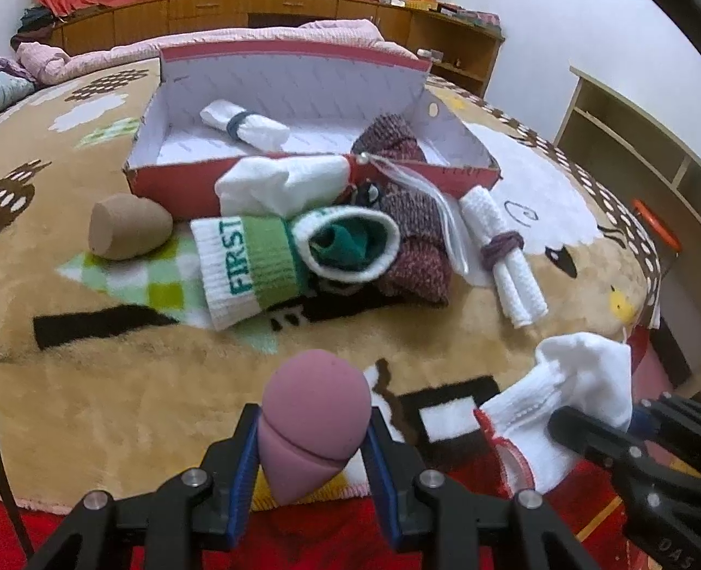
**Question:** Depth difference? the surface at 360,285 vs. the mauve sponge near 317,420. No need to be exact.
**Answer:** approx. 11 cm

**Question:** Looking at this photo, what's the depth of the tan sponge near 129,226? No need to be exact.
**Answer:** approx. 16 cm

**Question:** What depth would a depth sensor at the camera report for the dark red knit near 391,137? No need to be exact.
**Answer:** approx. 24 cm

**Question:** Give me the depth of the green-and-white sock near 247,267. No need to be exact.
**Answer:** approx. 16 cm

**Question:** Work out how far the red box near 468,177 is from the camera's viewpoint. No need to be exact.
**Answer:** approx. 24 cm

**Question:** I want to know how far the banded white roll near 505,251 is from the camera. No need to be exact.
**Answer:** approx. 21 cm

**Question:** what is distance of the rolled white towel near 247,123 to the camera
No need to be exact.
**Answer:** approx. 26 cm

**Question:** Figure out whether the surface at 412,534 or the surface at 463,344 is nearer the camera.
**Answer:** the surface at 412,534

